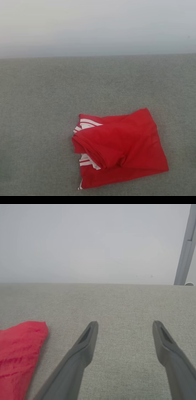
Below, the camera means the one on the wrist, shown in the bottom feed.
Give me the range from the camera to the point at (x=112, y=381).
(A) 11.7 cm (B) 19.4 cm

B

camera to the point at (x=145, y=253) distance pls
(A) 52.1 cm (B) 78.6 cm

A

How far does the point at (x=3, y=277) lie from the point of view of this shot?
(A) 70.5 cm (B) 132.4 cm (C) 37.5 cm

A

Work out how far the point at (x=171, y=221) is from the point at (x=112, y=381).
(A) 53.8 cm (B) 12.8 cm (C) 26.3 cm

A

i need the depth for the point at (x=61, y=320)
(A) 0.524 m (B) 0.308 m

B

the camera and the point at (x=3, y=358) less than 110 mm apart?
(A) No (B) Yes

A

